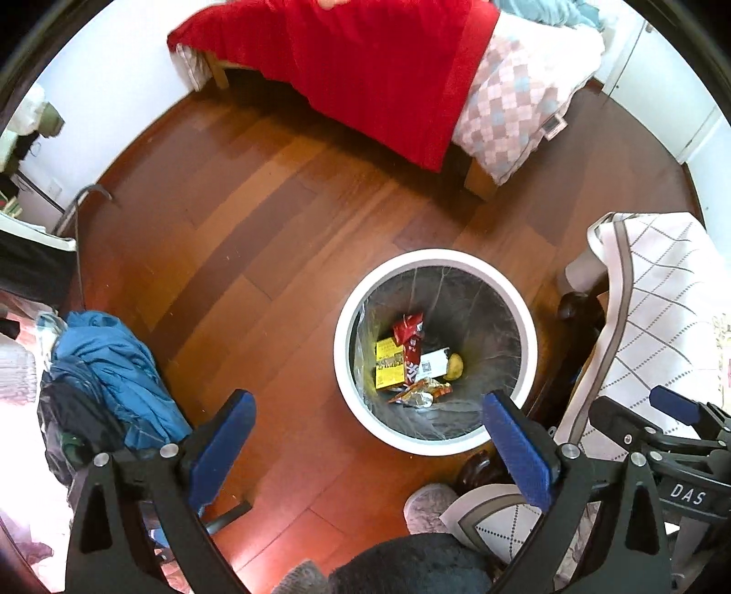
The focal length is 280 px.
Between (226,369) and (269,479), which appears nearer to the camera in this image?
(269,479)

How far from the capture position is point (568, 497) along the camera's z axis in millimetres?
46

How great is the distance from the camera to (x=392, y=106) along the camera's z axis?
20.04 inches

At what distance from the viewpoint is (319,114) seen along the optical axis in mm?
785

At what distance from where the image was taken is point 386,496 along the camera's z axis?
0.48 m

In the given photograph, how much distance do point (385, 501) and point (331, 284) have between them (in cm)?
48.1

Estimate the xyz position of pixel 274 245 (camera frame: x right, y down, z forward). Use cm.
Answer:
(-22.8, -15.8, 64.2)

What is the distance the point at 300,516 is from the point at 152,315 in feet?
2.06

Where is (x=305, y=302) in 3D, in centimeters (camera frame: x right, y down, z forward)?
(-13.5, -1.6, 60.0)

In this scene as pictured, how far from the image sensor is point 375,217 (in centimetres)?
65.5

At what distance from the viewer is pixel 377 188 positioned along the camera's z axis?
2.236 feet

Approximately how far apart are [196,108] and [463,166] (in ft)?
3.96

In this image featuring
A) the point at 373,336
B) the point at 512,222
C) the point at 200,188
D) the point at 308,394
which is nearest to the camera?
the point at 373,336

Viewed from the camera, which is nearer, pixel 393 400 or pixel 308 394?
pixel 393 400

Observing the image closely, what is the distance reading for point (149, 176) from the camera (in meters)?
0.75

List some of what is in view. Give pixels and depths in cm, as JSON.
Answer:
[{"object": "crumpled orange wrapper", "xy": [421, 394], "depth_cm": 48.3}, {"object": "yellow box", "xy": [389, 366], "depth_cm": 46.6}, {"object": "white card", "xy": [432, 363], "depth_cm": 49.1}, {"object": "yellowish fruit", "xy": [456, 367], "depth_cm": 47.1}, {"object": "round white trash bin", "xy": [347, 366], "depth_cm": 30.6}, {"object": "red blanket", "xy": [366, 69], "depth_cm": 45.4}]

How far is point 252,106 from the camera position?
0.83 meters

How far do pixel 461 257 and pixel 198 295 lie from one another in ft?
2.00
